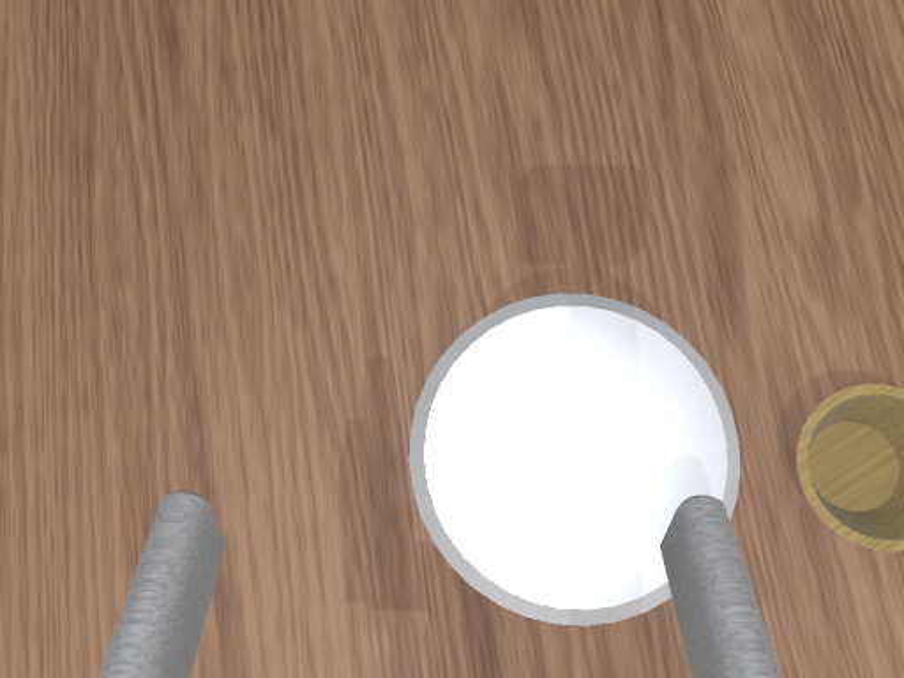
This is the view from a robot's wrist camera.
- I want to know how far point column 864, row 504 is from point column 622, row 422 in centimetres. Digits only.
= 14.8
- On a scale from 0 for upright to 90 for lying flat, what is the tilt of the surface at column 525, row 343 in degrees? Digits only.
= 90
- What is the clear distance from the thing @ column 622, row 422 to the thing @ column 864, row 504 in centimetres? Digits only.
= 4.6
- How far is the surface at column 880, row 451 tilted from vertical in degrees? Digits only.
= 89
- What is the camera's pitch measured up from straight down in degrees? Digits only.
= 12
